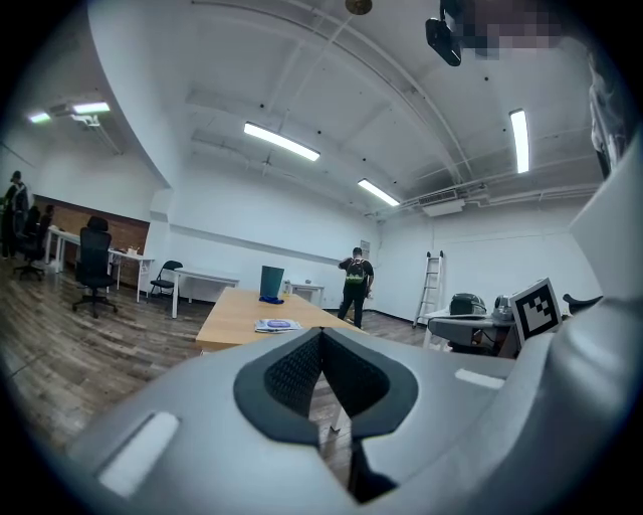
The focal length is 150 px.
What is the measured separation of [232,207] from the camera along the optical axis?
2824mm

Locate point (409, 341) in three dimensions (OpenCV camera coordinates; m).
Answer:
(1.645, 1.618, 2.316)

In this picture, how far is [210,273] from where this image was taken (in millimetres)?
2186

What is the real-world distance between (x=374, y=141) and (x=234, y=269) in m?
3.695

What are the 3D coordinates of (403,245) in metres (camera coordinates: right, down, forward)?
(2.505, -0.231, 4.202)

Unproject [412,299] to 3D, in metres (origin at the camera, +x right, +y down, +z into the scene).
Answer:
(2.488, 1.229, 3.611)

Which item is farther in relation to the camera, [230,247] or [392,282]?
[392,282]

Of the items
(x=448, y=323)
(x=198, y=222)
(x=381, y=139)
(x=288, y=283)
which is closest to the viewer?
(x=448, y=323)

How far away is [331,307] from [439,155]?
428.0 cm

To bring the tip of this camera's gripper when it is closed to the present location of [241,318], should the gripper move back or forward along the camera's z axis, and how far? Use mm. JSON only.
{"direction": "forward", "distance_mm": 588}

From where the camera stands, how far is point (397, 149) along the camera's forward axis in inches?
91.68

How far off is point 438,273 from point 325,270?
285.2cm

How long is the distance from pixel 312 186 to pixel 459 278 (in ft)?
13.680

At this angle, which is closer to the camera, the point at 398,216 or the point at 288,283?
the point at 288,283

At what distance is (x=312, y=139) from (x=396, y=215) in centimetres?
356.9

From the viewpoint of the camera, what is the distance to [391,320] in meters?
3.715

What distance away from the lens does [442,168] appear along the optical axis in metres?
2.357

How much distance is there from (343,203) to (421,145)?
2.550m

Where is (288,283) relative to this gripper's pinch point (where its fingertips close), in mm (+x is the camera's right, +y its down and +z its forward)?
(-337, 260, 1460)

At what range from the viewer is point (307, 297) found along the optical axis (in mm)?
3706

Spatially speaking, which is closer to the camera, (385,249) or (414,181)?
(414,181)

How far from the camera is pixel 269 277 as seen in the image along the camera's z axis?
131.3 centimetres

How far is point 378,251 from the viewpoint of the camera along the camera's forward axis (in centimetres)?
500.1

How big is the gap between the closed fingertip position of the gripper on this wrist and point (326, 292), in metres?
4.029

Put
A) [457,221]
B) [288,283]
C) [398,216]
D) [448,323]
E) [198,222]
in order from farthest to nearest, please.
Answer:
1. [398,216]
2. [457,221]
3. [198,222]
4. [288,283]
5. [448,323]

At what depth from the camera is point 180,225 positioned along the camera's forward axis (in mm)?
2289

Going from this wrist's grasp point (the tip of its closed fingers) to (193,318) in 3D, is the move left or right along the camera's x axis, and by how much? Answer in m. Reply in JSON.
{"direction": "left", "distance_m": 1.961}
